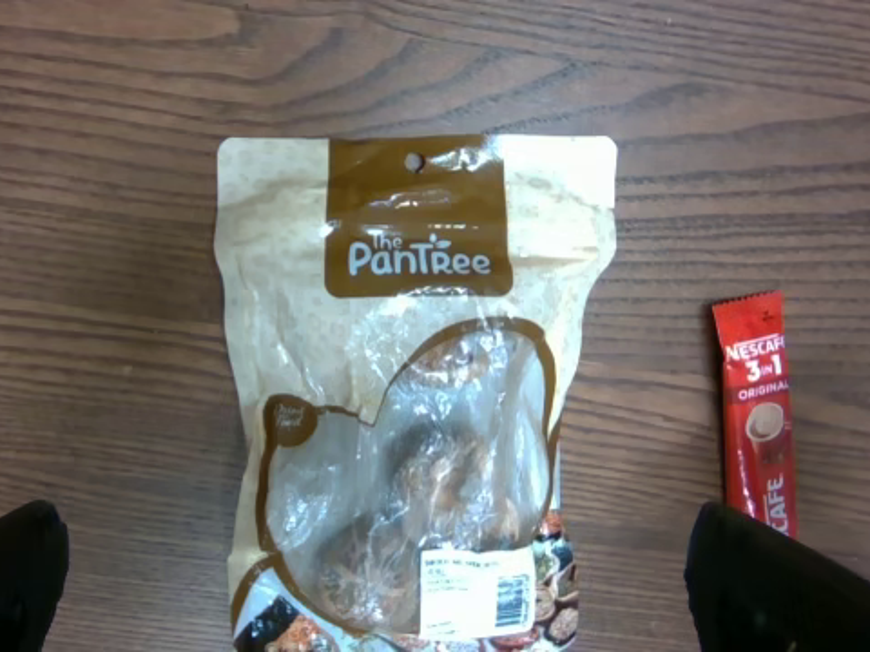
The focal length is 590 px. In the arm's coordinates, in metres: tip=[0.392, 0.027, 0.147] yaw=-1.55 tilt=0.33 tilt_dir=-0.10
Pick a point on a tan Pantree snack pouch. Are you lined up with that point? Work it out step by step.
Tan Pantree snack pouch: at (408, 399)
Spot straight below the gripper: (351, 371)
Gap right in the picture ~ 0.022 m
Gap up in the picture ~ -0.011 m
Picture right, in the arm's axes = (cos(yaw), sin(yaw)) = (cos(-1.55), sin(-1.55)) = (0.021, -1.000)
Picture up, in the arm's axes = (-sin(yaw), cos(yaw)) = (1.000, 0.021)
Move = gap right * picture right + gap up * picture up = 0.022 * (0.021, -1.000) + (-0.011) * (1.000, 0.021) = (-0.011, -0.022) m
Target = tip + move = (0.392, 0.027) + (-0.011, -0.022) = (0.381, 0.005) m
Distance to move = sqrt((-0.011)**2 + (-0.022)**2) = 0.025 m
Lined up (within 0.02 m)? 0.025 >= 0.02, so no
